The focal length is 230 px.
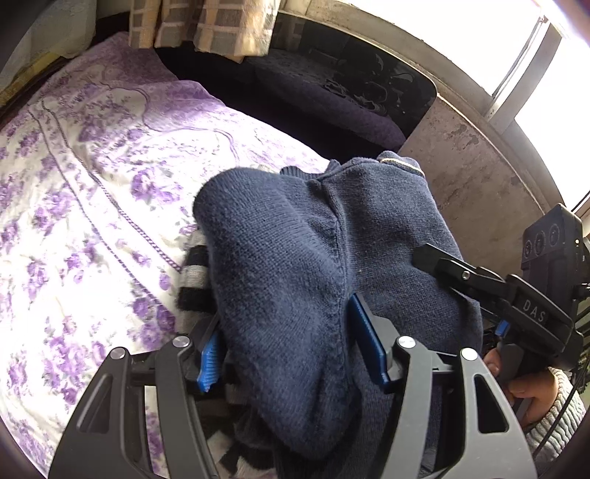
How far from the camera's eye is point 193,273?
13.3 centimetres

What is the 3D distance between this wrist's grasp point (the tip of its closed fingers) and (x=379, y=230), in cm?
7.1

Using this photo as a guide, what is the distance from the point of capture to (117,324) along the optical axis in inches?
5.14

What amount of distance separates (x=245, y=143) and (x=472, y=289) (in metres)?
0.273

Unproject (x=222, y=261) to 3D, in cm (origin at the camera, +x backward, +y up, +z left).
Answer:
(-9.3, -0.8, 3.0)

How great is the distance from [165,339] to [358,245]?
156mm

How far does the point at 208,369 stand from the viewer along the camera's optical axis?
0.068 metres

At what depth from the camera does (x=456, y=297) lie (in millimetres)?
116

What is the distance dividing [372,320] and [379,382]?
0.030 m

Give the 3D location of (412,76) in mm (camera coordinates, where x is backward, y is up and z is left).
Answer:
(-277, 290, -212)

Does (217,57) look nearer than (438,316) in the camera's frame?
No

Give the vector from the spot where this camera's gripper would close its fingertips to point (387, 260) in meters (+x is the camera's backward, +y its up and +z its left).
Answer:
(-0.003, 0.023, -0.060)

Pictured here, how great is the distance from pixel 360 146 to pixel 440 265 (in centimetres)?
44.5

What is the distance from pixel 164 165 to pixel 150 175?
0.021 m

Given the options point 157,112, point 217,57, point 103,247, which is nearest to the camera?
point 103,247

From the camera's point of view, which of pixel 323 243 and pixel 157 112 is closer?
pixel 323 243

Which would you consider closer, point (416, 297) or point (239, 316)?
point (239, 316)

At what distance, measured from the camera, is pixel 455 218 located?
483 millimetres

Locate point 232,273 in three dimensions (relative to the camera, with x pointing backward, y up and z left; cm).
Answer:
(-9.0, -1.3, 2.5)

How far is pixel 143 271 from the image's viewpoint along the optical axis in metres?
0.159

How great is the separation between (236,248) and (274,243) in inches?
0.66

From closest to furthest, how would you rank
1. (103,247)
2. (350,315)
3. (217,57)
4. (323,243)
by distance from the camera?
(350,315) < (323,243) < (103,247) < (217,57)

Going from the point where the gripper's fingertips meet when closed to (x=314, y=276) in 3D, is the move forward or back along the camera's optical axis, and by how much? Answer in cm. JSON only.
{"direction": "back", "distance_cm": 2.5}

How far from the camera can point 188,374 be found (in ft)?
0.202

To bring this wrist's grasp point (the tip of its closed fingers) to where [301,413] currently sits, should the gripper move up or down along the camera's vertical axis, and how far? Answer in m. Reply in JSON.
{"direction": "down", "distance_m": 0.039}

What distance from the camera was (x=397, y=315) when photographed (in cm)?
11.5

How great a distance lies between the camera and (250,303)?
0.282 feet
